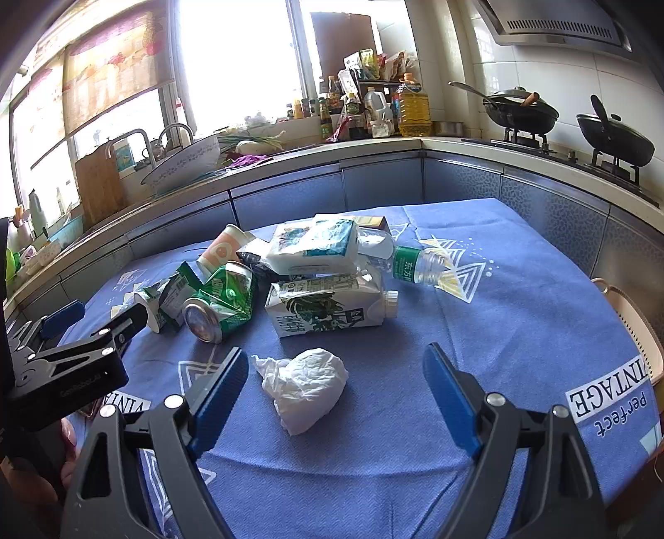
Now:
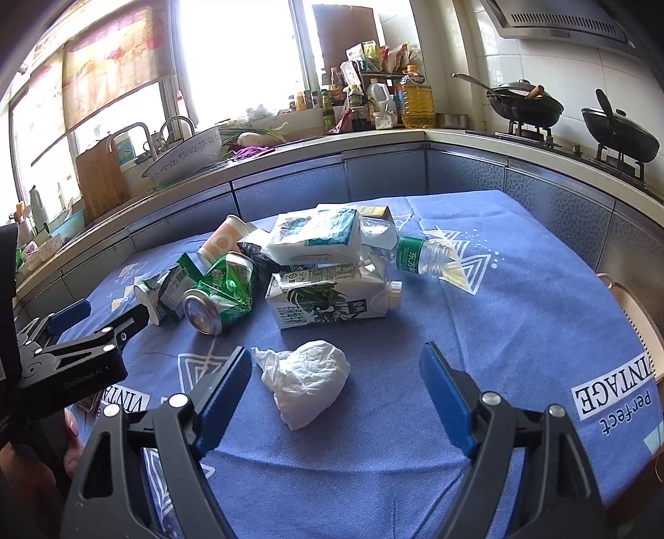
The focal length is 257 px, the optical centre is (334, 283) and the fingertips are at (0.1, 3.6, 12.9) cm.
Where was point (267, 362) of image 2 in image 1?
[267, 369]
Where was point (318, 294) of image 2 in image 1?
[316, 303]
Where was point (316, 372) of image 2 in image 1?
[314, 379]
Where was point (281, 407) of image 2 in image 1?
[281, 413]
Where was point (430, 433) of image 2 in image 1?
[426, 437]
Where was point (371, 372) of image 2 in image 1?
[368, 379]
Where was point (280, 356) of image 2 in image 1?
[280, 364]
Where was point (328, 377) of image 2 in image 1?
[326, 383]
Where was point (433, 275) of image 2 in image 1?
[429, 284]
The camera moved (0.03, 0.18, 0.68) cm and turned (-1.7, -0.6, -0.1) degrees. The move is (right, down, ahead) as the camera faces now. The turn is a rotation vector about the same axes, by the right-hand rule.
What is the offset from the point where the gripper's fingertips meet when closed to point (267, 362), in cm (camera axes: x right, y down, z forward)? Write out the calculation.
In image 1: (267, 369)
Lens distortion: small
Without the rotation = (267, 369) rotated by (1.7, 0.6, 0.1) degrees = (270, 360)
Disparity in x = 270 − 267 = 3 px, too small to triangulate
Depth by eye ≈ 20.0 cm
Right of the camera ≈ -5.5 cm
Down from the camera ≈ 6.5 cm
From the fingertips = (right, down, depth) − fingertips = (-5.5, 6.5, 20.0) − (0.1, 3.6, 12.9) = (-5.6, 2.9, 7.1) cm
Is that point where the fingertips would close? no
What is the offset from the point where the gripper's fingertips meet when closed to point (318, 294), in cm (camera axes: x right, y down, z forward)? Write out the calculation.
In image 1: (316, 303)
Lens distortion: small
Without the rotation = (316, 303) rotated by (1.7, 0.6, 0.1) degrees = (319, 295)
Disparity in x = 319 − 318 = 1 px, too small to triangulate
Depth by eye ≈ 24.8 cm
Right of the camera = (x − centre x) × depth / focal length = (318 − 334) × 24.8 / 257 = -1.5 cm
Down from the camera = (y − centre y) × depth / focal length = (294 − 283) × 24.8 / 257 = 1.1 cm
From the fingertips = (right, down, depth) − fingertips = (-1.5, 1.1, 24.8) − (0.1, 3.6, 12.9) = (-1.6, -2.5, 11.9) cm
Is that point where the fingertips would close? no
